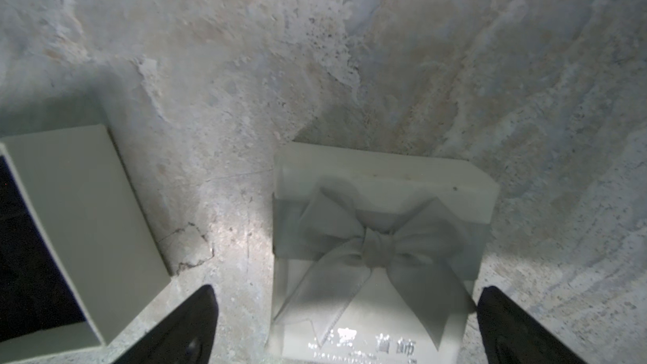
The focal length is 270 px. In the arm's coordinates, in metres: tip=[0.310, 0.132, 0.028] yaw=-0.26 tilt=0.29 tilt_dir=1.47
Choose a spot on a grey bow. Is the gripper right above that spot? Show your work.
Grey bow: at (349, 256)
Going straight down, the gripper lands at: (345, 302)
Gap right in the picture: about 0.001 m
Gap up in the picture: about 0.019 m
Picture right, in the arm's axes = (cos(yaw), sin(yaw)) = (cos(-0.26), sin(-0.26)) = (0.966, -0.257)
Picture up, in the arm's axes = (-sin(yaw), cos(yaw)) = (0.257, 0.966)
Move = gap right * picture right + gap up * picture up = 0.001 * (0.966, -0.257) + 0.019 * (0.257, 0.966) = (0.006, 0.018) m
Target = tip + move = (0.310, 0.132) + (0.006, 0.018) = (0.316, 0.150) m
Length of the move = sqrt(0.006^2 + 0.018^2) = 0.019 m
Lined up (within 0.02 m)? 0.019 < 0.02, so yes
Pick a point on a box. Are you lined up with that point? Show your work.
Box: at (72, 193)
Going straight down, the gripper lands at: (345, 302)
Gap right in the picture: about -0.100 m
Gap up in the picture: about 0.034 m
Picture right, in the arm's axes = (cos(yaw), sin(yaw)) = (cos(-0.26), sin(-0.26)) = (0.966, -0.257)
Picture up, in the arm's axes = (-sin(yaw), cos(yaw)) = (0.257, 0.966)
Move = gap right * picture right + gap up * picture up = -0.100 * (0.966, -0.257) + 0.034 * (0.257, 0.966) = (-0.088, 0.059) m
Target = tip + move = (0.310, 0.132) + (-0.088, 0.059) = (0.222, 0.191) m
Length of the move = sqrt((-0.088)^2 + 0.059^2) = 0.106 m
Lined up (within 0.02 m)? 0.106 >= 0.02, so no
